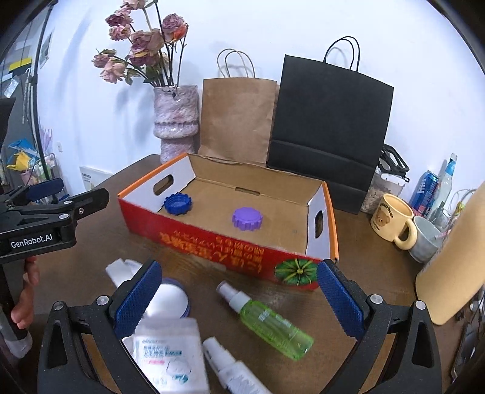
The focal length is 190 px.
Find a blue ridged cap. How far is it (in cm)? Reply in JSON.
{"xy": [178, 205], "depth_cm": 33.3}
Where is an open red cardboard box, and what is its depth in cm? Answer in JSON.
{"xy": [212, 239], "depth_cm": 22.1}
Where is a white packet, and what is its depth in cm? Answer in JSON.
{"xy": [170, 358], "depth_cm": 11.0}
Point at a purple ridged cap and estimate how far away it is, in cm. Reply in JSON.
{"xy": [248, 219], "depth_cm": 32.1}
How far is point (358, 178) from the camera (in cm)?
36.1
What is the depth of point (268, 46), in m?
0.350
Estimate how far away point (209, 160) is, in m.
0.422
